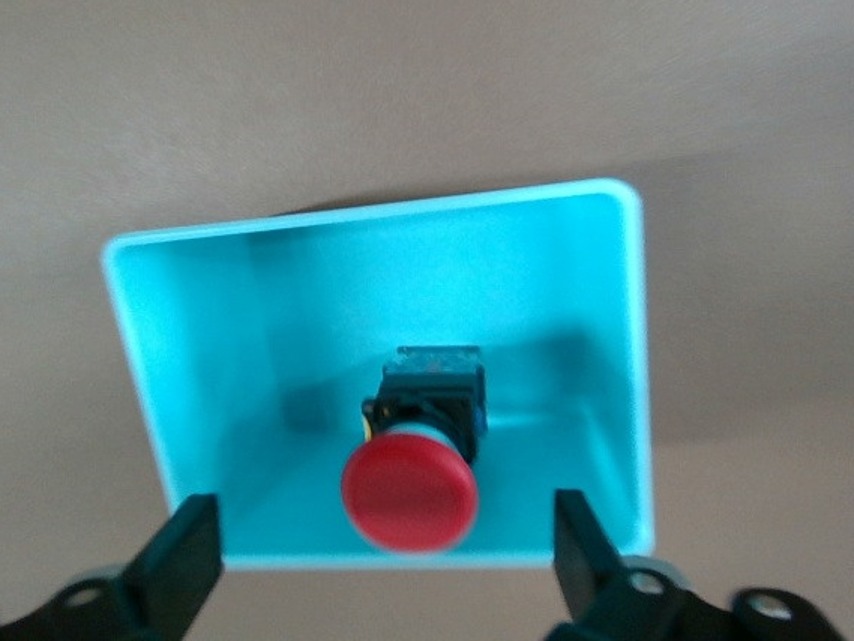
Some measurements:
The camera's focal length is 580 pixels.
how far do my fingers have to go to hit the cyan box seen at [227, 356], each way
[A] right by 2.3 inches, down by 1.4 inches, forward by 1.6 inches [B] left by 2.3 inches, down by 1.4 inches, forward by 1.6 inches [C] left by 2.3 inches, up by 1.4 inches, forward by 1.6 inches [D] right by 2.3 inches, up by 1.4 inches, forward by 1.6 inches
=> [C] left by 2.3 inches, up by 1.4 inches, forward by 1.6 inches
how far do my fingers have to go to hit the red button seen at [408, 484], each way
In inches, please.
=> right by 0.2 inches, up by 0.4 inches, back by 0.3 inches
